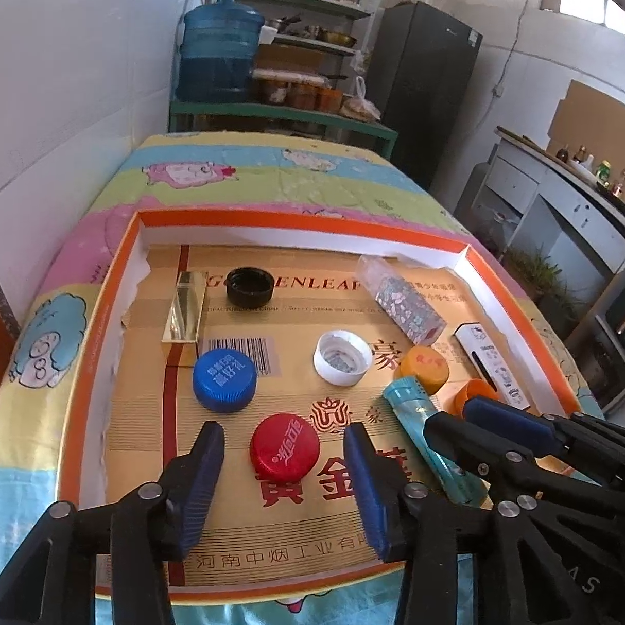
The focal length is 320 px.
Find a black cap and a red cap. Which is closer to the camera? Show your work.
Black cap: pixel (250, 285), depth ≈ 19.8 cm
Red cap: pixel (284, 450), depth ≈ 12.6 cm
Compare the depths: 12.6 < 19.8
Answer: red cap
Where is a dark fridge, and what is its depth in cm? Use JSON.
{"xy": [424, 104], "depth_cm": 151.0}
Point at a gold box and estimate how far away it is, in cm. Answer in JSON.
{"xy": [181, 332], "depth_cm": 15.0}
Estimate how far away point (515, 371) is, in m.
0.206
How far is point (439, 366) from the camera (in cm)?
17.2
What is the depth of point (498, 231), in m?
1.264
